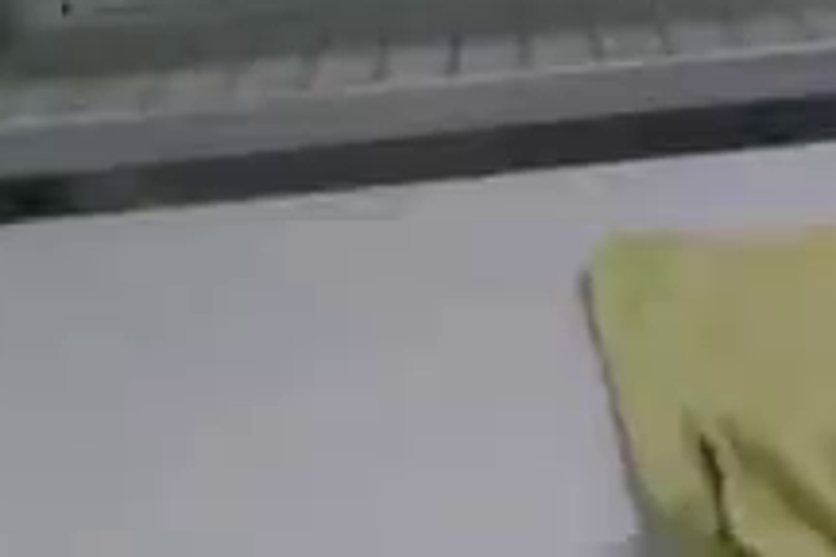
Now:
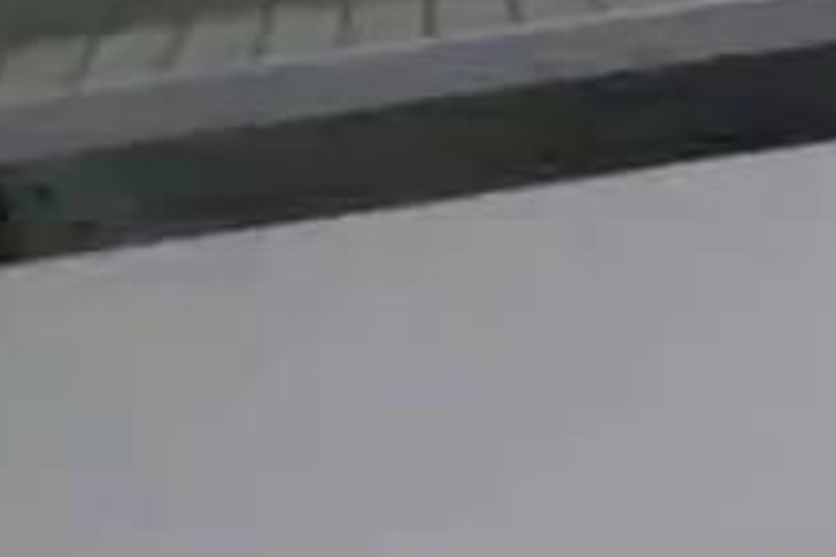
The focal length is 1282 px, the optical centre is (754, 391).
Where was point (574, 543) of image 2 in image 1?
[453, 385]
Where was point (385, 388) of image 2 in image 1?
[344, 297]
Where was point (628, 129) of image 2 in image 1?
hidden
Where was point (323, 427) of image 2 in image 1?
[295, 318]
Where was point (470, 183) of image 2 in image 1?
hidden
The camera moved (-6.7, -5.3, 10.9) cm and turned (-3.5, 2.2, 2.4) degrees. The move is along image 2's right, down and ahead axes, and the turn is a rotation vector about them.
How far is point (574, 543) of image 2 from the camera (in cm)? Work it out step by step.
In image 1: (453, 385)
Lens distortion: small
Corrected for the turn = (453, 385) rotated by (3.5, -2.2, -2.4) degrees = (398, 320)
Disparity in y = 320 - 543 = -223 px
Pixels from centre = 320 - 391 = -71 px
Depth = (focal length * move down - pixels from centre * move ahead) / disparity = (1282 * (-5.3) - (-71) * 10.9) / (-223) = (-6794.6 - (-773.9)) / (-223) = -6020.7 / (-223) = 27.0 cm
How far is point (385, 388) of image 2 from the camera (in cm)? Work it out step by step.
In image 1: (344, 297)
Lens distortion: small
Corrected for the turn = (344, 297) rotated by (3.5, -2.2, -2.4) degrees = (281, 235)
Disparity in y = 235 - 388 = -153 px
Pixels from centre = 235 - 391 = -156 px
Depth = (focal length * move down - pixels from centre * move ahead) / disparity = (1282 * (-5.3) - (-156) * 10.9) / (-153) = (-6794.6 - (-1700.4)) / (-153) = -5094.2 / (-153) = 33.3 cm
